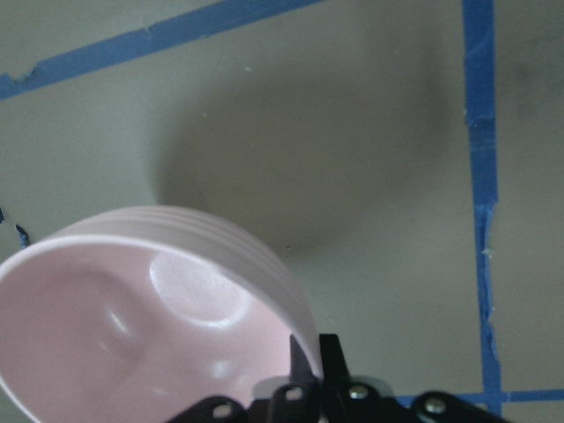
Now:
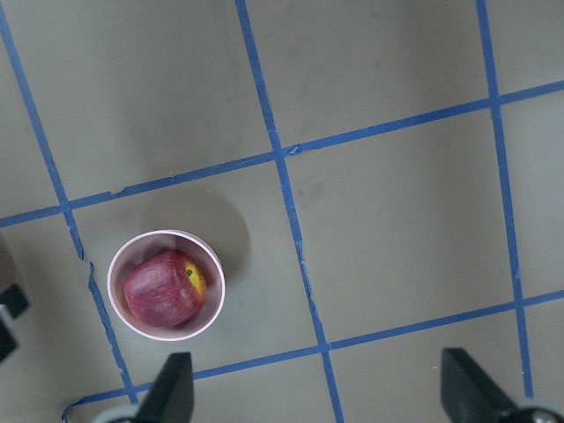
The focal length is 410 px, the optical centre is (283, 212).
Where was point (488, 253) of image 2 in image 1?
out of view
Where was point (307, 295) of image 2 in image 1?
[480, 314]
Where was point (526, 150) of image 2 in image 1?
out of view
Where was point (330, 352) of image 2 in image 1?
[505, 405]
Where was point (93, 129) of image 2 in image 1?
out of view
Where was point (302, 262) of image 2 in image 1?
[485, 250]
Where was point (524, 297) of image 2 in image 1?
out of view
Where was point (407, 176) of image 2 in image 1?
out of view
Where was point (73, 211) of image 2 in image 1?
out of view
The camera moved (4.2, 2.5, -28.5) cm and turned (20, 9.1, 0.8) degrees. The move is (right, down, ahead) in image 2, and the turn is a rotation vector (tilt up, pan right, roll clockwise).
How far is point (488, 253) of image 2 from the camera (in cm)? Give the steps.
Match in image 1: out of view, so can't triangulate
Depth by eye ≈ 46.7 cm
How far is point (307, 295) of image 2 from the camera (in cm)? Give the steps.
Match in image 1: (480, 314)
Lens distortion: small
Without the rotation = (480, 314) rotated by (-20, -9.1, -0.8) degrees = (431, 472)
Disparity in y = 472 - 295 = 177 px
Pixels from centre = 472 - 212 = 260 px
Depth = (focal length * move down - pixels from centre * move ahead) / disparity = (410 * 2.5 - 260 * (-28.5)) / 177 = (1025 - (-7410)) / 177 = 8435 / 177 = 47.7 cm
